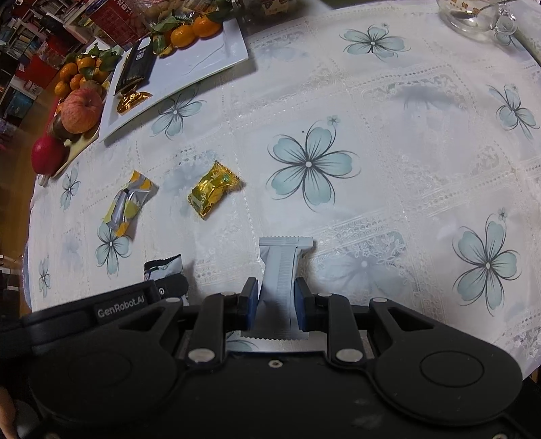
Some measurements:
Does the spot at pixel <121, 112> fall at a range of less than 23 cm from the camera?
No
